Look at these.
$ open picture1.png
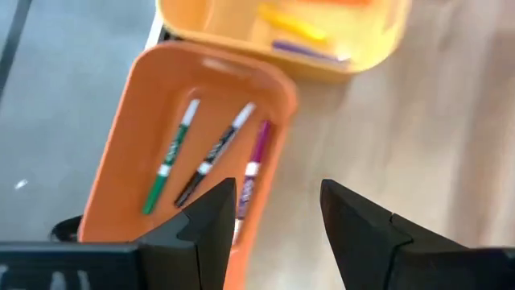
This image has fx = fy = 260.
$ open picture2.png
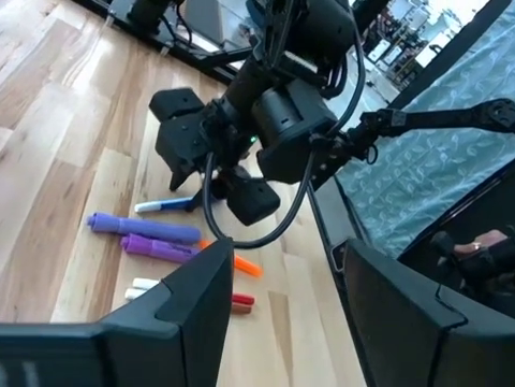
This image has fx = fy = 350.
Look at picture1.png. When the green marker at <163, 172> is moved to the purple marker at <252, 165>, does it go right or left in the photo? right
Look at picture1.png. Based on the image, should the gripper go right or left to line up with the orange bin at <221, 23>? left
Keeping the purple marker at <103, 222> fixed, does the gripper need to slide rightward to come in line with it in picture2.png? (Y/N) N
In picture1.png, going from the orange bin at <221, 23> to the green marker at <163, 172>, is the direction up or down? down
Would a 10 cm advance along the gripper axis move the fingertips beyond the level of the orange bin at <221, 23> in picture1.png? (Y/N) N
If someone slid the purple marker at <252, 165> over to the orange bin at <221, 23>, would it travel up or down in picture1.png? up
